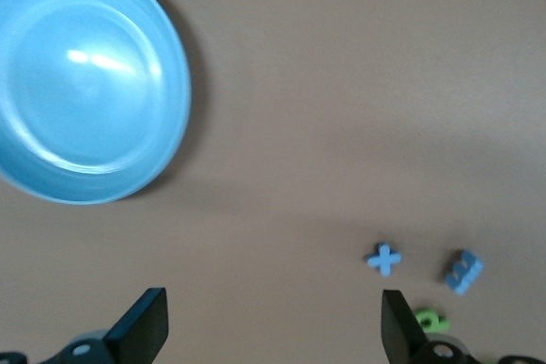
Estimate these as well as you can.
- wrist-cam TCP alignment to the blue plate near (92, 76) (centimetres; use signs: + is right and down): -16.3, -13.0
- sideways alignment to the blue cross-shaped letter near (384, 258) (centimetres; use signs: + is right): +9.0
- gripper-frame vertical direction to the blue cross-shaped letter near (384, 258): down
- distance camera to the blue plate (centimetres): 30.6
